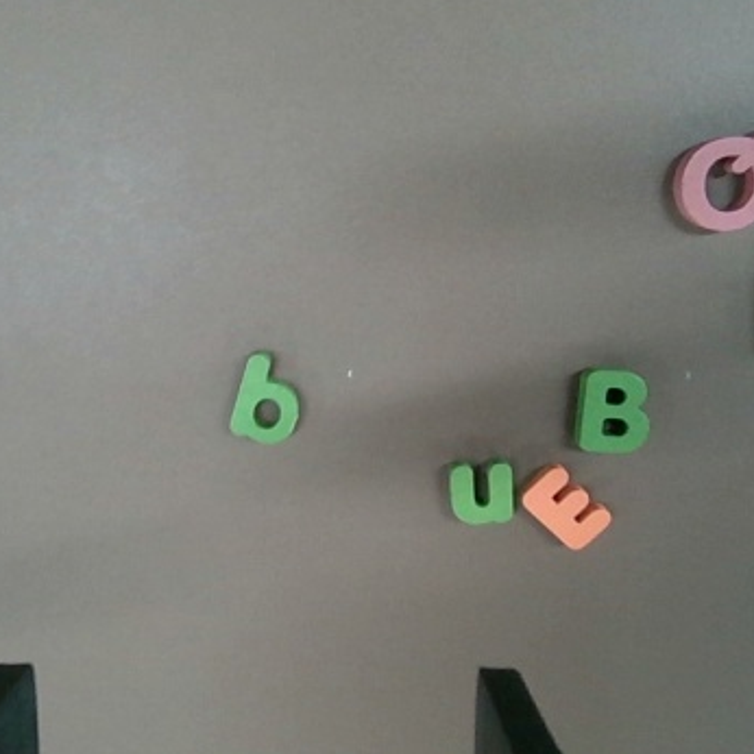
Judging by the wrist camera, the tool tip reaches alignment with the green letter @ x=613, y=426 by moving up.
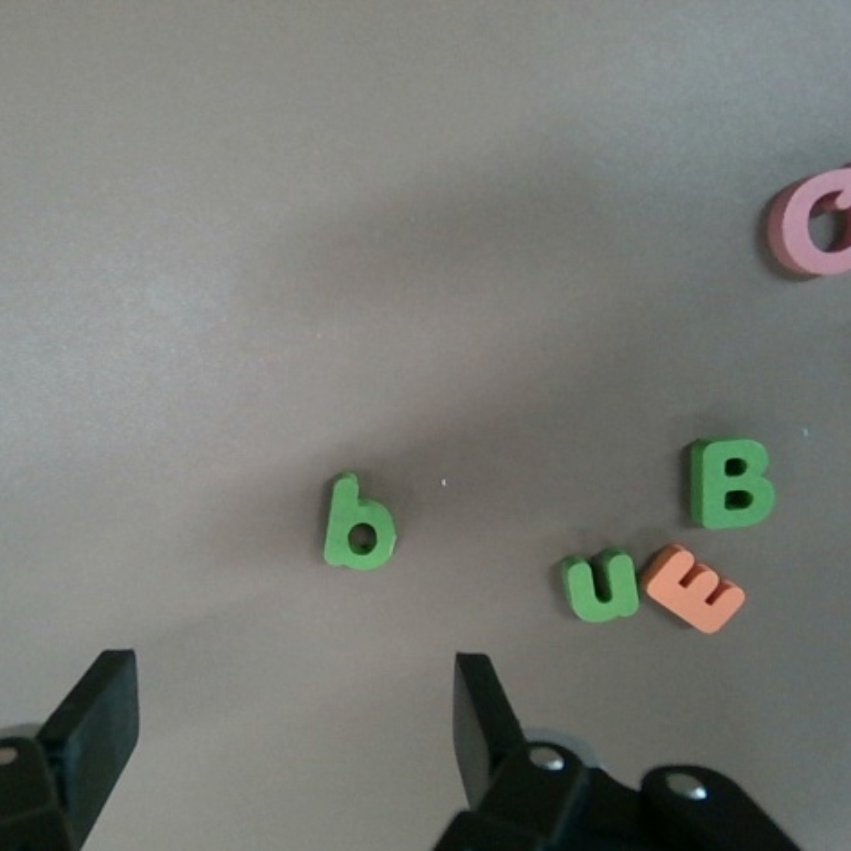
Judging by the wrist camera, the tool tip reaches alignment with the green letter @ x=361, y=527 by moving up.
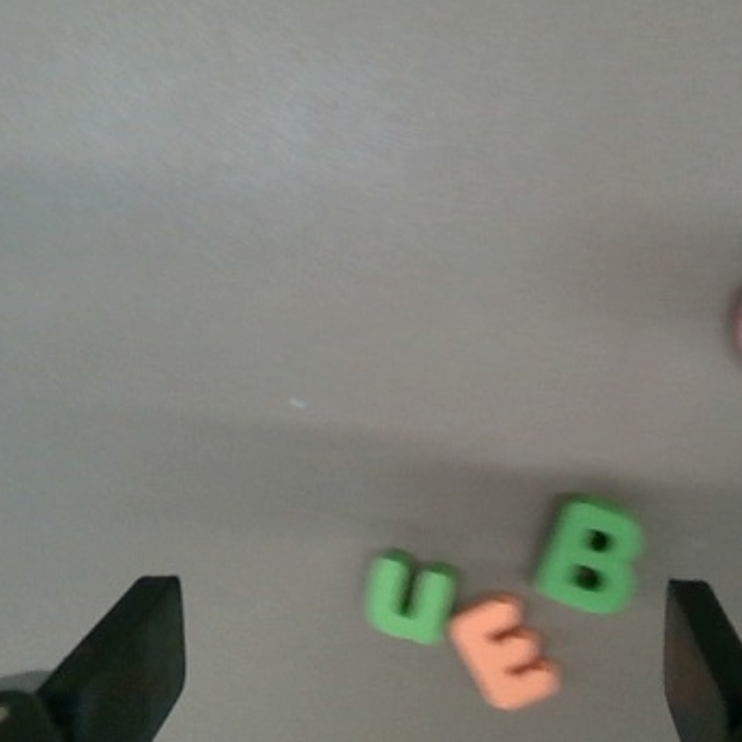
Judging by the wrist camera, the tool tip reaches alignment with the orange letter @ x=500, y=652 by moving down.
